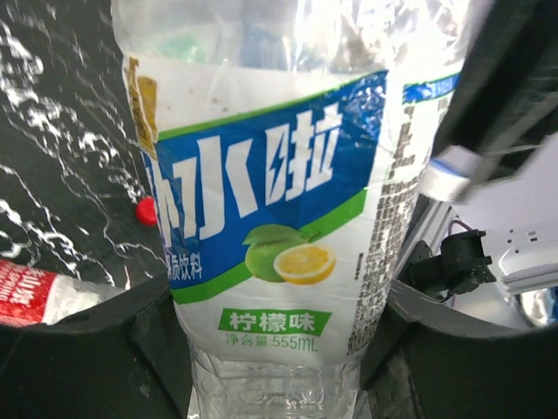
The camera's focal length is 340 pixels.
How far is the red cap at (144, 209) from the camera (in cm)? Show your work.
Physical size ≈ 3.2 cm
Edges: (143, 199), (147, 225)
Size in the image = sqrt((147 - 143)^2 + (225 - 199)^2) = 26 px
Depth = focal length * physical size / size in the image = 340 * 3.2 / 26 = 41.8 cm
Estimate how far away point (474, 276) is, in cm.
52.6
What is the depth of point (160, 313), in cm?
8.5
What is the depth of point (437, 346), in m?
0.063
